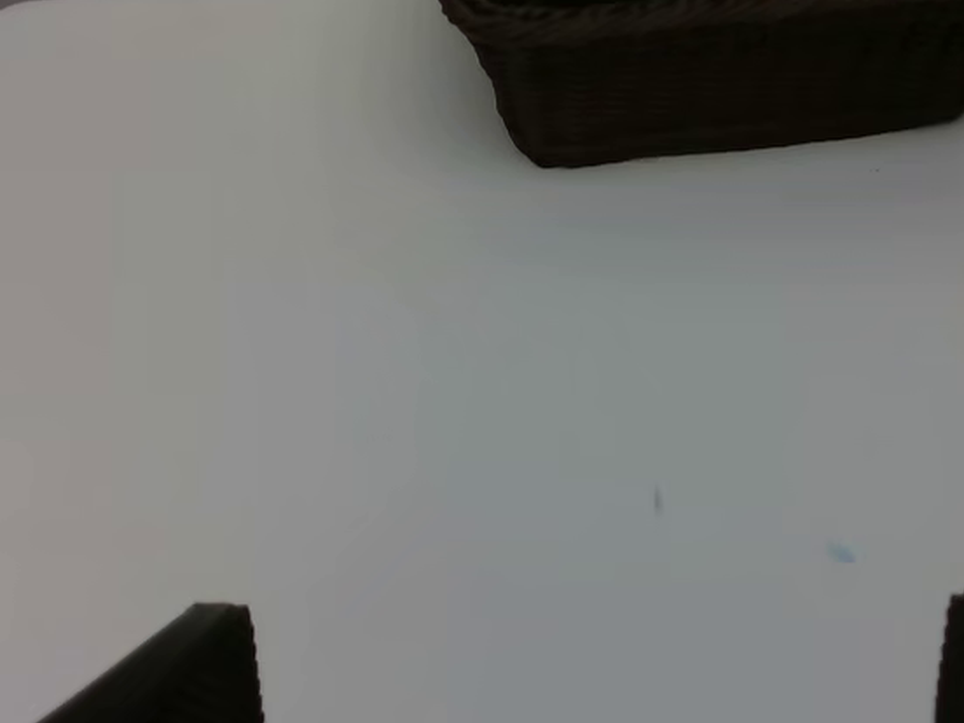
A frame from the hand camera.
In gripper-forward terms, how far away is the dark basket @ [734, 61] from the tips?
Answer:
15.8 in.
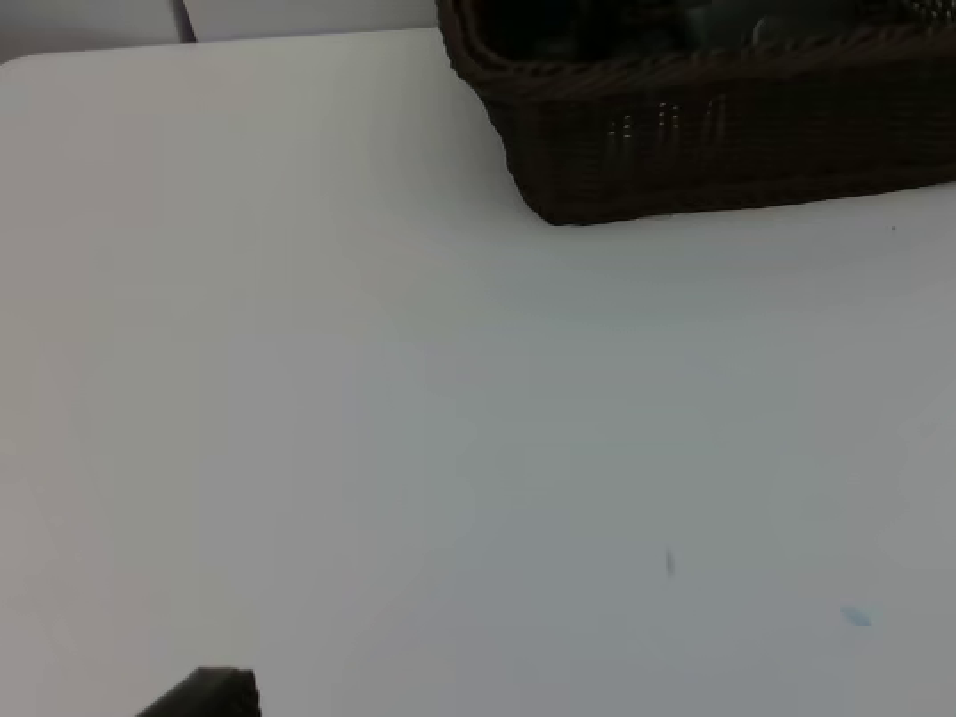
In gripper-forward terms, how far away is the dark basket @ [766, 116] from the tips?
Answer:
15.8 in.
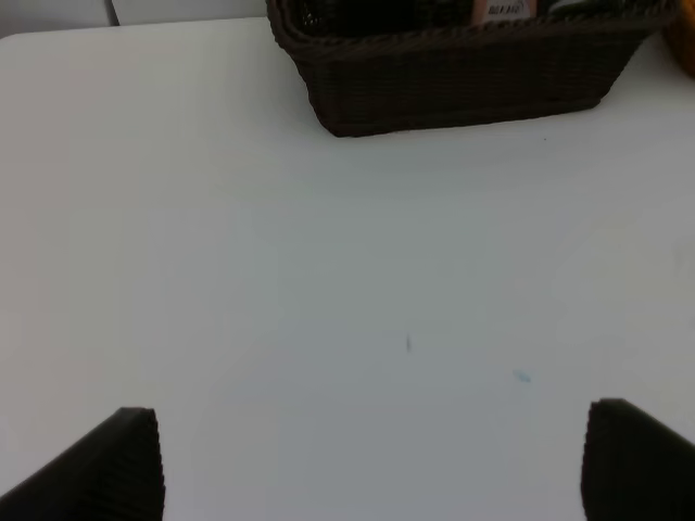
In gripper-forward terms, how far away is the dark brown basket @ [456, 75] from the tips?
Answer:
15.9 in.
